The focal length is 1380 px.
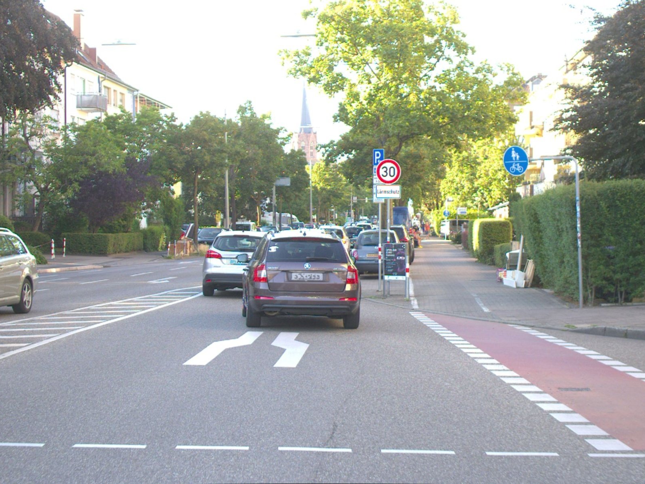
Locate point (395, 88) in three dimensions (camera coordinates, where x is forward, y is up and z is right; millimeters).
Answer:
(44904, 4942, 2362)

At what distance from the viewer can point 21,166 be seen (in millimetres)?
70552

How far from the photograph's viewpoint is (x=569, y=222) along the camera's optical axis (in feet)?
95.4

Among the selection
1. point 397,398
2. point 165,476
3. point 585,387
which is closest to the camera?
point 165,476

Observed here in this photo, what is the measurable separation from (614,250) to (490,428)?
1670cm

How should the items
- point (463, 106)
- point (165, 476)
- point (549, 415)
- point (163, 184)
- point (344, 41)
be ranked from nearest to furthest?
1. point (165, 476)
2. point (549, 415)
3. point (463, 106)
4. point (344, 41)
5. point (163, 184)

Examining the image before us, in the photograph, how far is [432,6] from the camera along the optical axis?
48510mm

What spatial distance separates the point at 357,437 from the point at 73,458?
2.22m

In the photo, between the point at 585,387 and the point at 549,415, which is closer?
the point at 549,415

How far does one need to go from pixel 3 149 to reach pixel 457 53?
30.4 meters

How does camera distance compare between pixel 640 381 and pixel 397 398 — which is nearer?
pixel 397 398

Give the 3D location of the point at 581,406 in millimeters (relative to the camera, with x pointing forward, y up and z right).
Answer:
(12426, -1467, 2329)

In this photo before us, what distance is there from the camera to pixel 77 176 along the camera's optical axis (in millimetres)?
69117

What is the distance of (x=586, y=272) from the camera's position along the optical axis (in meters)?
27.3

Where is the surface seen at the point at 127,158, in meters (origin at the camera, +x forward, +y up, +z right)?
(74.83, 4.48, -10.57)

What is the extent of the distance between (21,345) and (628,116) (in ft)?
77.2

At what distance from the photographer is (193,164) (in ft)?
245

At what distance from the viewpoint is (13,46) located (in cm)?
4209

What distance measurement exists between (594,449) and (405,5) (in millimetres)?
37204

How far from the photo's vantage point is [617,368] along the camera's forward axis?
634 inches

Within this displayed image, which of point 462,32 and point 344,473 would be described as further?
point 462,32

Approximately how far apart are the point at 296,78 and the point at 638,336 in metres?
30.7

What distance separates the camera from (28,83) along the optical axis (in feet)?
148
